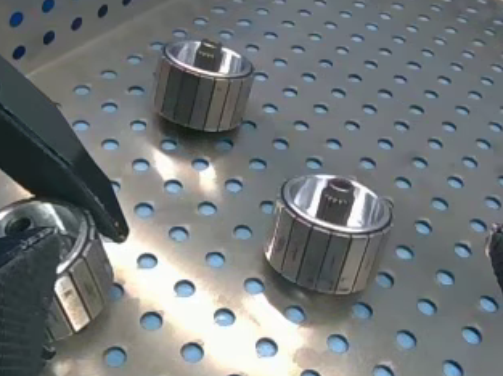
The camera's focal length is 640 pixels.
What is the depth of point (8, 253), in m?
0.085
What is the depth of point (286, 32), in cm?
31.9
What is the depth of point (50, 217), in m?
0.194
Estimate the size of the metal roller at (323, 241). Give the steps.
Real size ≈ 3.8 cm
Edge pixels: (309, 288), (344, 178)
Size in the image = √((344 - 309)² + (288 - 178)²) = 115 px
